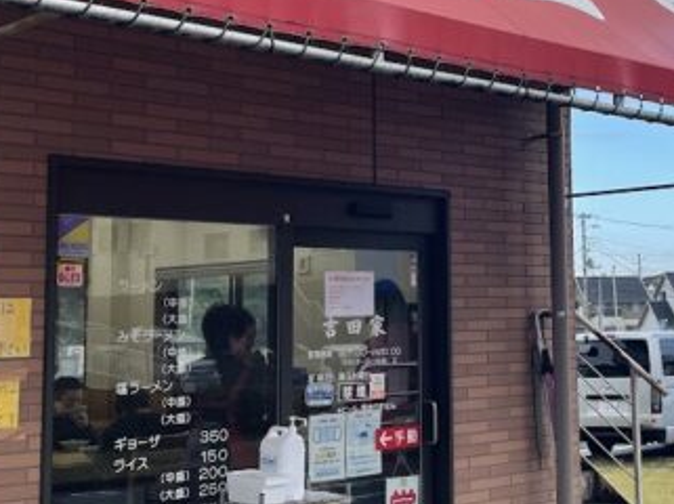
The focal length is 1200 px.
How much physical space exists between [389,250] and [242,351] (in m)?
1.11

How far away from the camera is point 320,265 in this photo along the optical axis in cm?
636

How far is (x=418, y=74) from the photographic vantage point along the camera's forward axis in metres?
4.13

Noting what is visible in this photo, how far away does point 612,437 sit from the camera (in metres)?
17.4

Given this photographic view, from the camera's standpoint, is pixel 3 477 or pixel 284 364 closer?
pixel 3 477

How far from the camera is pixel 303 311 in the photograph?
6276 millimetres

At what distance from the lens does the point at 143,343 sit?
5.65m

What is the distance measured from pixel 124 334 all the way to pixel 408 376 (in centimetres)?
178

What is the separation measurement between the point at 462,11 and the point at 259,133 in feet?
6.05

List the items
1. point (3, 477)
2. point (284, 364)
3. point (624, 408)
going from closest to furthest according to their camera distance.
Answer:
point (3, 477), point (284, 364), point (624, 408)

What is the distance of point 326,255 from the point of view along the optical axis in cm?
639

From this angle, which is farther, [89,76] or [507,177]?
[507,177]

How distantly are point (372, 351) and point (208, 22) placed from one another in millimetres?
3198

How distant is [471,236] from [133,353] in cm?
219

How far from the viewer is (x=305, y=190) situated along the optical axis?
20.3 ft

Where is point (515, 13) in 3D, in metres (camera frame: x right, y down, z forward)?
(0.71, -0.95, 4.69)

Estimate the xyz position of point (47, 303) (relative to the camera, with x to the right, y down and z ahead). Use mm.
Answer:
(-1198, 210, 5271)

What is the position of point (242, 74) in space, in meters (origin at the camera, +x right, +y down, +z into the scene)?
(-0.45, -0.87, 5.95)

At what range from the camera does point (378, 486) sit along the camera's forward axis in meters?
6.53

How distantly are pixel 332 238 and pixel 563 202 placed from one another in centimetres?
157

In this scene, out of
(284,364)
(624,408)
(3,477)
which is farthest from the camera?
(624,408)

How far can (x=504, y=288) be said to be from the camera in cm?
705

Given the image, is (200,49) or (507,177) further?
(507,177)
